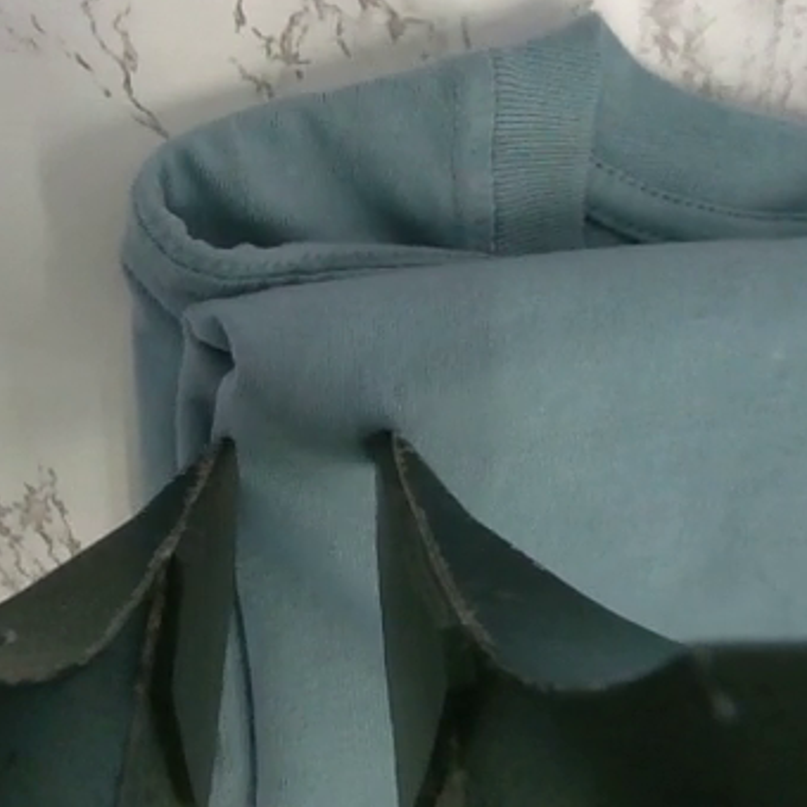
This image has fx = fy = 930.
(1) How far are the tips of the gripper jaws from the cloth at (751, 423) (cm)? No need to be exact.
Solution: 10 cm.
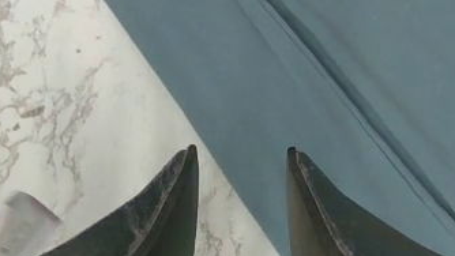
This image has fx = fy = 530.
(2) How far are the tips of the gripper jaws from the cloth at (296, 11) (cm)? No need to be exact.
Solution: 31 cm.
